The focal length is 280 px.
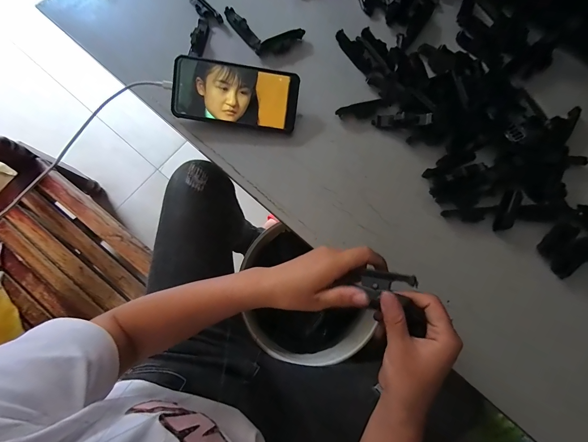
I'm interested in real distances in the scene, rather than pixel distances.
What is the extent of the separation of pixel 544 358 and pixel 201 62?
605 mm

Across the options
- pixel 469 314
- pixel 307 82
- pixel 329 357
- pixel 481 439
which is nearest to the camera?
pixel 469 314

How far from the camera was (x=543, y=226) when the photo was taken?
38.1 centimetres

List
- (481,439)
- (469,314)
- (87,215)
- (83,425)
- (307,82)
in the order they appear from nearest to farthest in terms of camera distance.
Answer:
1. (83,425)
2. (469,314)
3. (307,82)
4. (87,215)
5. (481,439)

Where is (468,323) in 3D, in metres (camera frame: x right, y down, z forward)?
(0.231, 0.135, 0.366)

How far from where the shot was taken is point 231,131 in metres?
0.41

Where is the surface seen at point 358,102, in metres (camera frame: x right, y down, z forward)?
(0.097, -0.177, 0.415)

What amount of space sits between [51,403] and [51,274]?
565 mm

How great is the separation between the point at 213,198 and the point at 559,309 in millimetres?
537

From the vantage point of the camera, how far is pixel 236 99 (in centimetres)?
38.5

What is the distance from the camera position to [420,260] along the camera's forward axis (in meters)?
0.37

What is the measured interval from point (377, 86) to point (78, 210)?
27.47 inches

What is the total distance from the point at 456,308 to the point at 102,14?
0.68 meters

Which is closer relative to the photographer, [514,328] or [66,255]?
[514,328]

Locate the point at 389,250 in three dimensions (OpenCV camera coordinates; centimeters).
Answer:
(12.9, 3.9, 37.1)

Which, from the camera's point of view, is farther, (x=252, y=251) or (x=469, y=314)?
(x=252, y=251)

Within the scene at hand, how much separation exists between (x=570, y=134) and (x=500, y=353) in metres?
0.32

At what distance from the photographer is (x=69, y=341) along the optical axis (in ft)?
0.81

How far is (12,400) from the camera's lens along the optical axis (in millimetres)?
182

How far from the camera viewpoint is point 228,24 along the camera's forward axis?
0.44m

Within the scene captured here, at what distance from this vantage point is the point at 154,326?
309mm

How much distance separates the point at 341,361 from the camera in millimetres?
537
